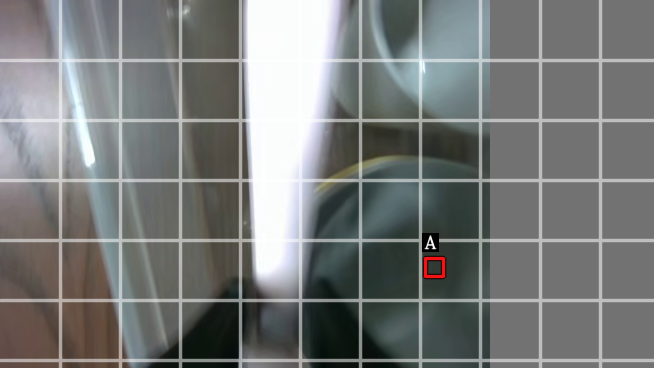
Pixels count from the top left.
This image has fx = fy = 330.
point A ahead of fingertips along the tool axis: 7.4 cm
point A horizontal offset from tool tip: right 8.5 cm
